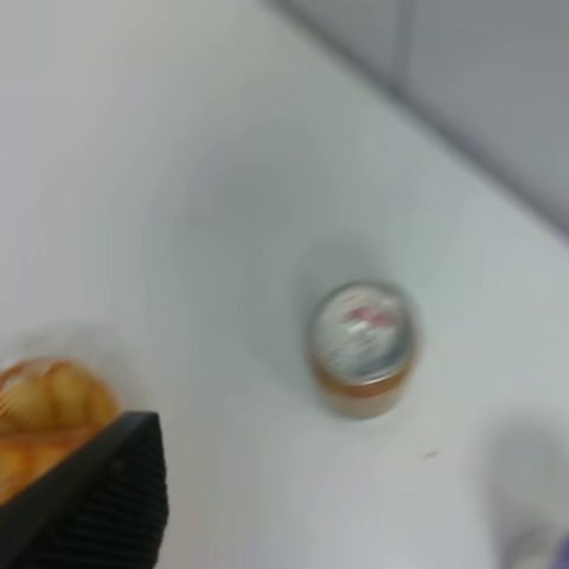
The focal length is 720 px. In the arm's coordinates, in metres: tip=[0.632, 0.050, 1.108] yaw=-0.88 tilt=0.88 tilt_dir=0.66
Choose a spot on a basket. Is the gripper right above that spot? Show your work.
Basket: pixel (42, 415)
Spot straight below the gripper: below the image
Error right in the image ≈ -0.182 m
Error up in the image ≈ 0.109 m
Image right, in the arm's axes = (cos(yaw), sin(yaw)) = (cos(-0.88), sin(-0.88)) = (0.637, -0.771)
Image up, in the arm's axes = (-sin(yaw), cos(yaw)) = (0.771, 0.637)
Move = error right × image right + error up × image up = -0.182 × (0.637, -0.771) + 0.109 × (0.771, 0.637) = (-0.032, 0.210) m
Goal = tip + move = (0.632, 0.050) + (-0.032, 0.210) = (0.600, 0.260) m
Distance to move = √((-0.032)² + 0.210²) = 0.212 m
Lined up (within 0.02 m)? 0.212 ≥ 0.02, so no
